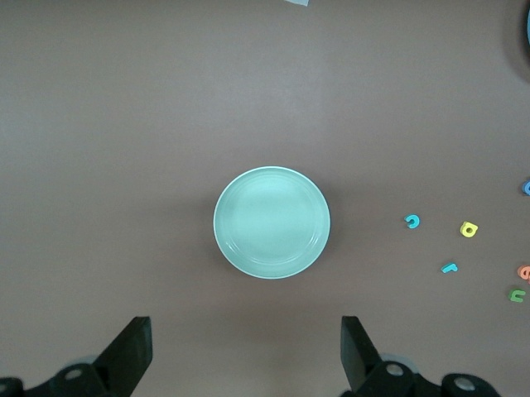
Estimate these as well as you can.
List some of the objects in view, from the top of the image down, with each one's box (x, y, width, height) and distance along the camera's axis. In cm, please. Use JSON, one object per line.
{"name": "turquoise plate", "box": [214, 166, 116, 113], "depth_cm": 56.2}
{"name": "yellow plastic letter", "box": [460, 222, 18, 15], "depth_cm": 56.8}

